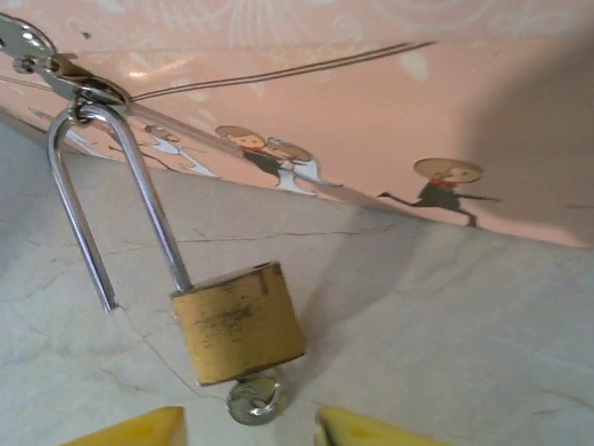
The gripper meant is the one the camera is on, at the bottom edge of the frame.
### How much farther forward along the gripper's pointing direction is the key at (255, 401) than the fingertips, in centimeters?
2.3 centimeters

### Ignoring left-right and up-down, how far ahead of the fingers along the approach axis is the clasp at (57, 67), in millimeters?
44 millimeters

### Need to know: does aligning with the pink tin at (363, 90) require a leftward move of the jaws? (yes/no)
no

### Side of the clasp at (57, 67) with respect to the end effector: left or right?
left

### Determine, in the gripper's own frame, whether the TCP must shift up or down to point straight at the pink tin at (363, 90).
up

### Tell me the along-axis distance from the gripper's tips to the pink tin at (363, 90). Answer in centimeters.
1.2 centimeters

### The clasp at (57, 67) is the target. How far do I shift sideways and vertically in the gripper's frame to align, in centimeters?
4.5 centimeters to the left, then 6.8 centimeters up

